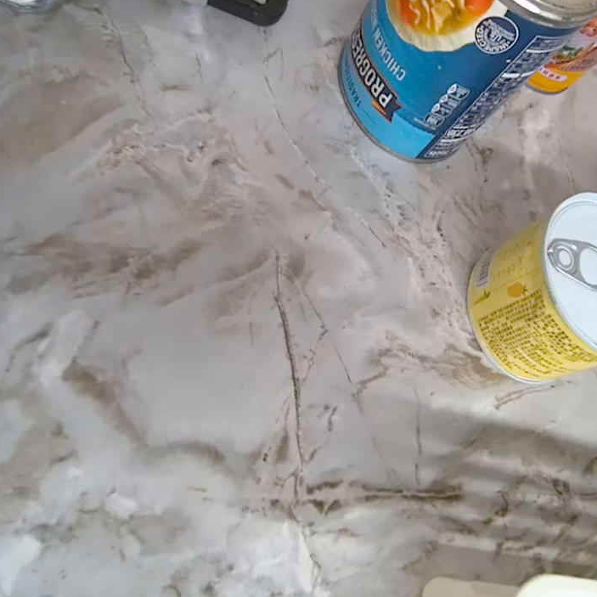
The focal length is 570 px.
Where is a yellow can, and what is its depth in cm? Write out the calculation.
Pixel: (571, 290)
Edge pixels: (546, 220), (590, 367)
Apparent span = √((590 - 546)² + (367 - 220)²) = 153 px
True span ≈ 6.5 cm
Distance from the camera = focal length · true span / apparent span = 570 · 6.5 / 153 = 24.2 cm
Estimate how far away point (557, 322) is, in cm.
25.0
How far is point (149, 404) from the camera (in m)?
0.229
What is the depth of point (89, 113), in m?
0.250
